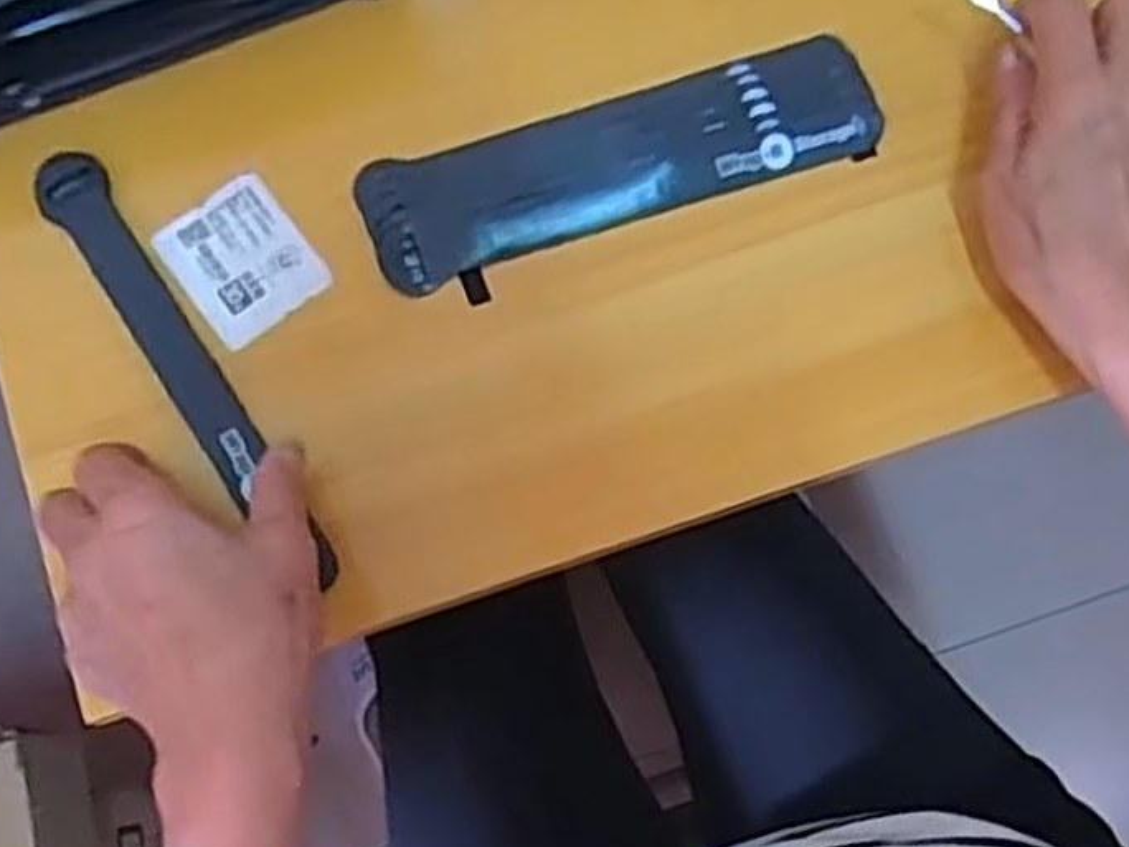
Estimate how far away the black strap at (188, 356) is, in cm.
44.5
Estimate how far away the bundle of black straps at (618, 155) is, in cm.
45.7
